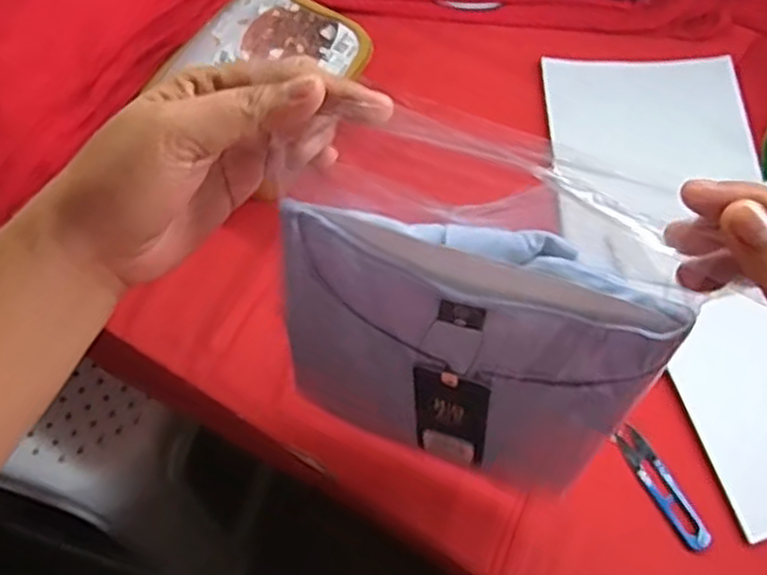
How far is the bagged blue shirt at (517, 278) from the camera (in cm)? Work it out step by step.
Opposite edges: (279, 177), (692, 329)
Real span ≈ 25.8 cm
Span in pixels = √((692 - 279)² + (329 - 177)²) = 440 px
Focal length ≈ 760 px
Distance from the camera = focal length × real span / span in pixels = 760 × 25.8 / 440 = 44.6 cm
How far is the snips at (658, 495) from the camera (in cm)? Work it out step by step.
Opposite edges: (620, 426), (704, 551)
Real span ≈ 12.3 cm
Span in pixels = √((704 - 620)² + (551 - 426)²) = 151 px
Distance from the camera = focal length × real span / span in pixels = 760 × 12.3 / 151 = 61.9 cm
